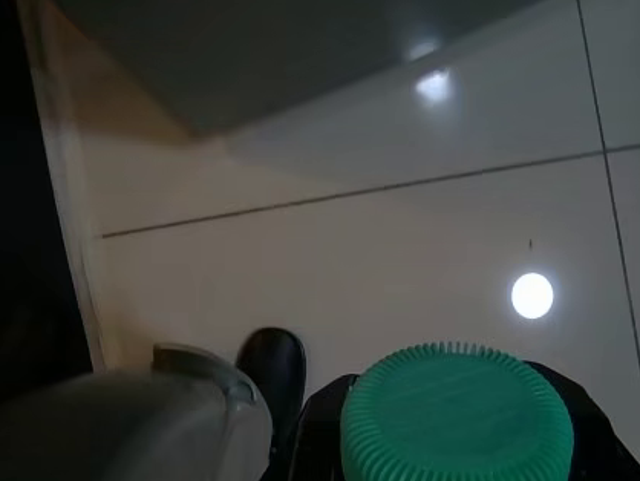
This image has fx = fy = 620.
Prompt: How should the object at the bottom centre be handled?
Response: Grip it firmly by its sides and keep it steady.

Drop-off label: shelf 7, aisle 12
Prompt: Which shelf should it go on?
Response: It should go on shelf 7.

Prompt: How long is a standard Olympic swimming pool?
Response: A standard Olympic swimming pool is 50 metres long.

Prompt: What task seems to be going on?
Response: Holding or moving a green-topped container

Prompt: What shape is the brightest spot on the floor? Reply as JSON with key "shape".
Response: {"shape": "round"}

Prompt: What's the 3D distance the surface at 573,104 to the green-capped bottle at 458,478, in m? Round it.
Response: 0.66

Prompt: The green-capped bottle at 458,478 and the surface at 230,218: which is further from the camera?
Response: surface at 230,218

